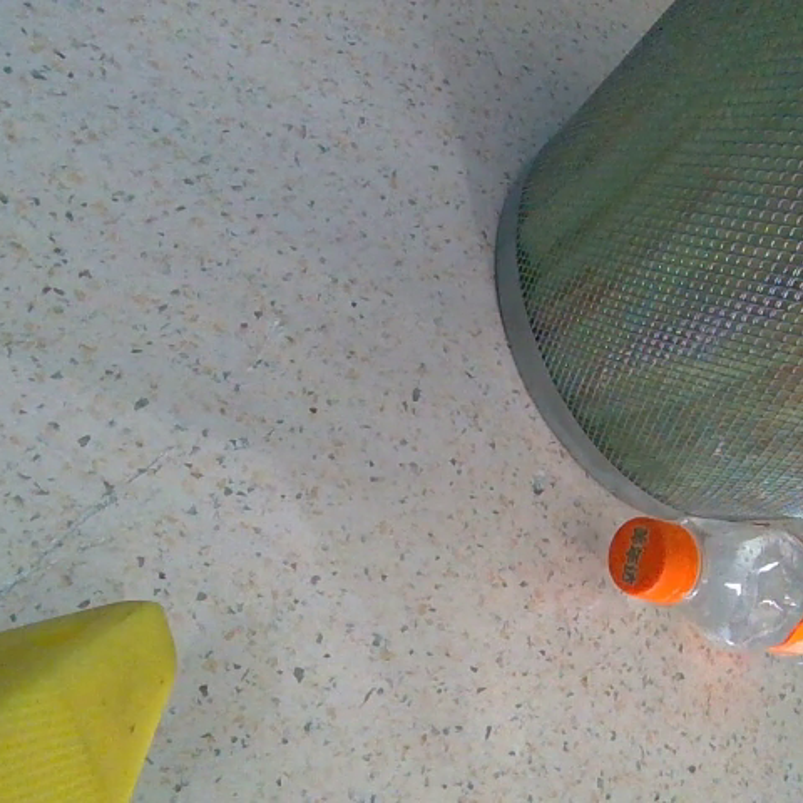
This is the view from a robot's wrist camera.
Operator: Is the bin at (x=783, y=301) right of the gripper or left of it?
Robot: Right.
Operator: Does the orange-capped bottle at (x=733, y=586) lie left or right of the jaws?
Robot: Right.
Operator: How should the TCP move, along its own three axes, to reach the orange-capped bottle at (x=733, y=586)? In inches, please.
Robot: 3.7 inches to the right, 4.2 inches down, 5.0 inches forward.
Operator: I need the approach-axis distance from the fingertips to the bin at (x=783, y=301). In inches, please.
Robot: 4.6 inches.
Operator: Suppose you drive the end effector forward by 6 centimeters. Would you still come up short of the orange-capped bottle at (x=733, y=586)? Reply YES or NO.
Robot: YES.
